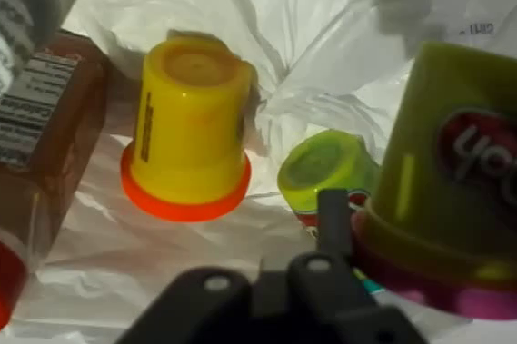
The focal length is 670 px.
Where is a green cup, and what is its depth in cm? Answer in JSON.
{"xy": [324, 167], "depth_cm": 26.0}
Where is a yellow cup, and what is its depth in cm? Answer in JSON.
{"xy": [193, 127], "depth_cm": 23.3}
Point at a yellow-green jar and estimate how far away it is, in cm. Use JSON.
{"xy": [475, 162], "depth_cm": 14.1}
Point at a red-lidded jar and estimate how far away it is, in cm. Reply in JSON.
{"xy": [2, 172], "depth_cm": 20.7}
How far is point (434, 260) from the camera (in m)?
0.142
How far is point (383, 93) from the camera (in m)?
0.244
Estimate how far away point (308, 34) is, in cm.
23.8
